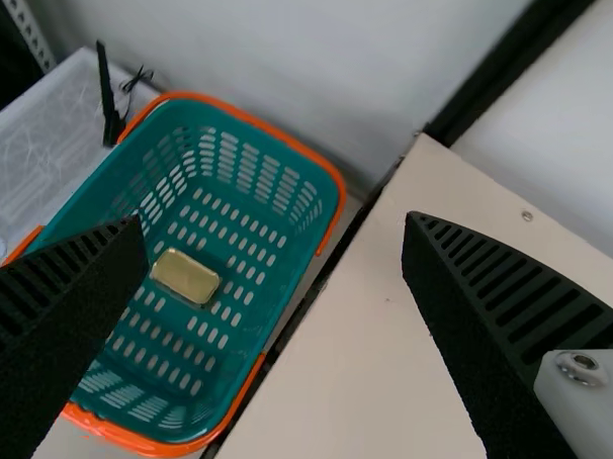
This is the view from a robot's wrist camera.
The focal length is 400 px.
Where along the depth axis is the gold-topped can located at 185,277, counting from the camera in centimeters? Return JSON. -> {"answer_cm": 55.9}
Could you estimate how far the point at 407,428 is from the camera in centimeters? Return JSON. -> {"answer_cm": 38.7}
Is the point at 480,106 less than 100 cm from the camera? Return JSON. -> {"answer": true}
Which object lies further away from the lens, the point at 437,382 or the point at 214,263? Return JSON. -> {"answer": "point at 214,263"}
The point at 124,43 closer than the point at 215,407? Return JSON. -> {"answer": false}
